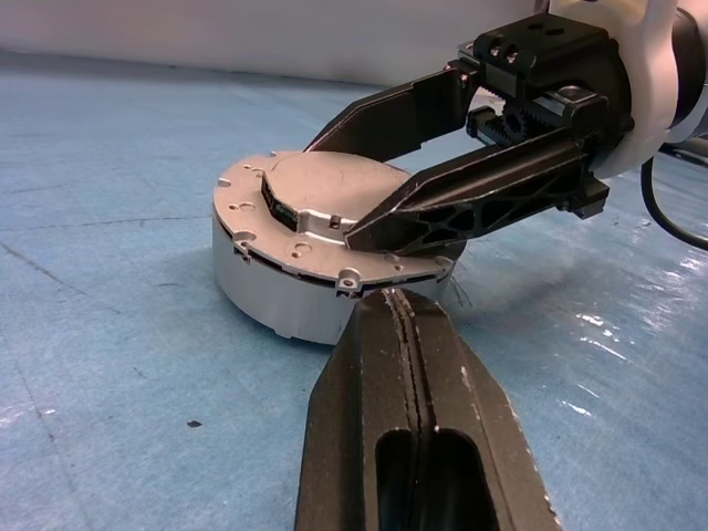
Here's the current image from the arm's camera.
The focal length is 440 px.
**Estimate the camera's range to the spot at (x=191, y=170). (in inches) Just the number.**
10.7

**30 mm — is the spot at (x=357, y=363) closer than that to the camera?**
no

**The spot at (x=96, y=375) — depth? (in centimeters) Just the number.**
12.2

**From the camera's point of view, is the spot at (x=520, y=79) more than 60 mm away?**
yes

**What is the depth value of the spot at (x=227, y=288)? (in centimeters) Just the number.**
15.1

